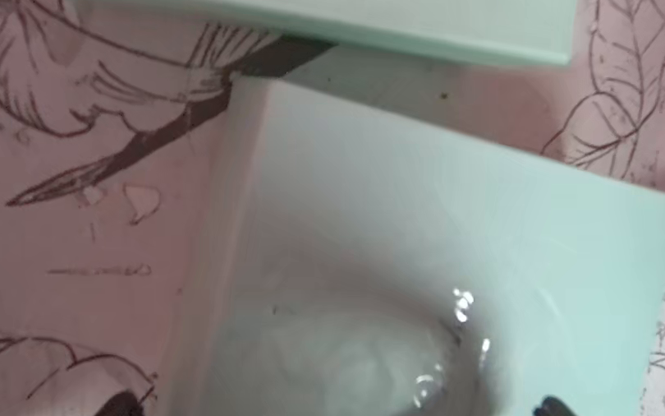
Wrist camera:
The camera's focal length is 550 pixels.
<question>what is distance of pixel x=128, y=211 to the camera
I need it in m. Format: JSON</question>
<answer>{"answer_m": 0.115}</answer>
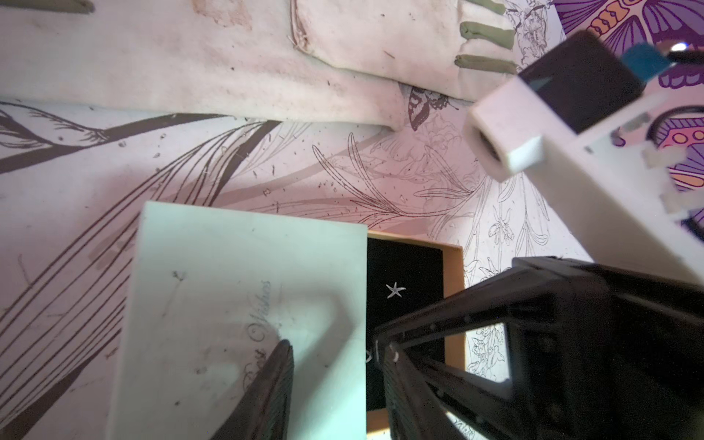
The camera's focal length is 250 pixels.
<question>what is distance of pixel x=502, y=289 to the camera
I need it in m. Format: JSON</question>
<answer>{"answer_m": 0.098}</answer>
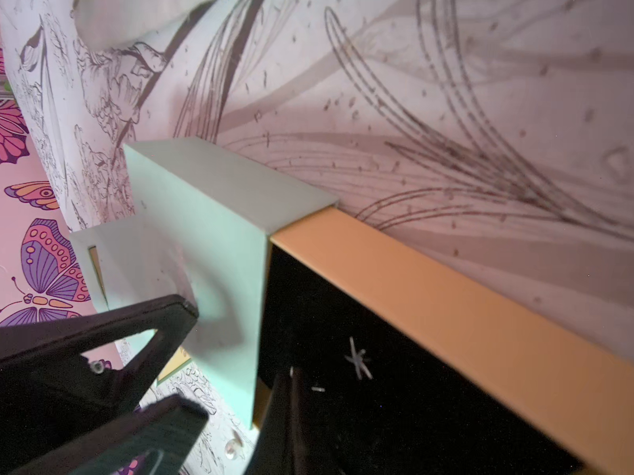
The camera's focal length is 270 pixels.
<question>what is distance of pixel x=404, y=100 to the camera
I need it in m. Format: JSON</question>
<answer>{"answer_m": 0.073}</answer>
